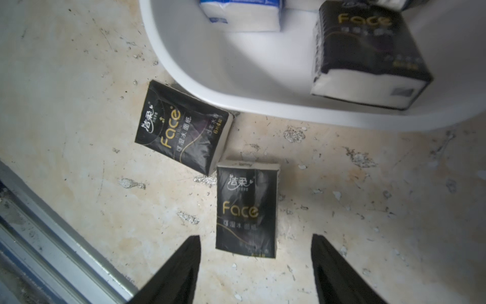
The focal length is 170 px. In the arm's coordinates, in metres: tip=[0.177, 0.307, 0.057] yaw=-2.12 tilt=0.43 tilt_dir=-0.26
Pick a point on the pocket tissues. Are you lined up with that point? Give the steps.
Pocket tissues: at (247, 210)
Going straight down, the gripper lands at: (253, 225)
Error right in the picture ≈ -0.005 m
Error up in the picture ≈ 0.010 m
Picture right, in the arm's axes = (cos(yaw), sin(yaw)) = (cos(-2.12), sin(-2.12)) = (-0.522, -0.853)
Picture up, in the arm's axes = (-sin(yaw), cos(yaw)) = (0.853, -0.522)
Move = error right × picture right + error up × picture up = -0.005 × (-0.522, -0.853) + 0.010 × (0.853, -0.522) = (0.011, -0.001) m
New position = tip + move = (0.177, 0.307) + (0.011, -0.001) = (0.188, 0.306) m
Distance to move = √(0.011² + (-0.001)²) = 0.011 m
Lined up (within 0.02 m)? 0.011 < 0.02, so yes
